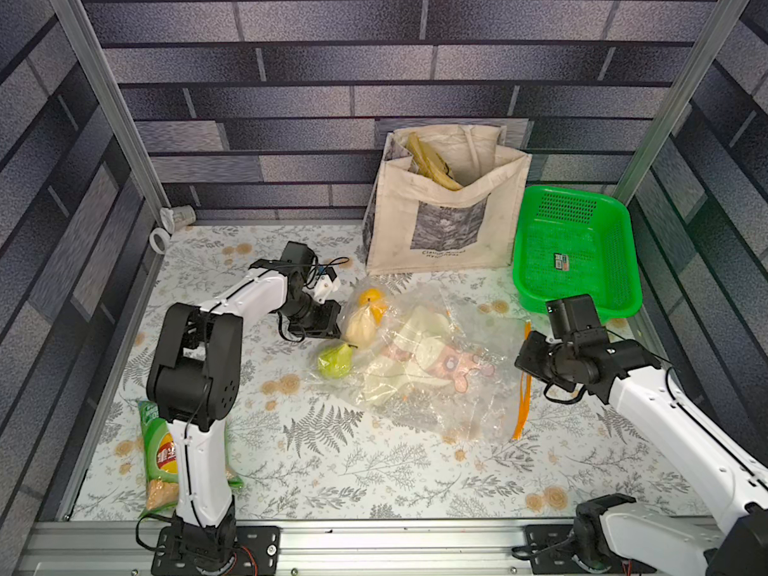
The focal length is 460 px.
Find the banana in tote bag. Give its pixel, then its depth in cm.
(430, 162), 96.5 cm
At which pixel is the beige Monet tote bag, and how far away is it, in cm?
(412, 222), 99.5 cm
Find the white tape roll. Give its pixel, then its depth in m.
(172, 218), 1.172 m
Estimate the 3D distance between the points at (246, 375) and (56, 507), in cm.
39.8
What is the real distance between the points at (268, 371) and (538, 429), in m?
0.55
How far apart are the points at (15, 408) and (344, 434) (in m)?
0.55
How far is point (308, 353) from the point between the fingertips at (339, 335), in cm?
8.3
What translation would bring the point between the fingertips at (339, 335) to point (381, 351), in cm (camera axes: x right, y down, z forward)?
8.8, 3.0, -1.9
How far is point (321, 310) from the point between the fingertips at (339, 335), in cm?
10.7
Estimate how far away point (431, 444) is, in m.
0.87
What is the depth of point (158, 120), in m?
1.04
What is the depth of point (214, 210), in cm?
125.3
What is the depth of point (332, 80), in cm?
97.2
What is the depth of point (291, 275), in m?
0.75
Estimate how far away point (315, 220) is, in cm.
128.1
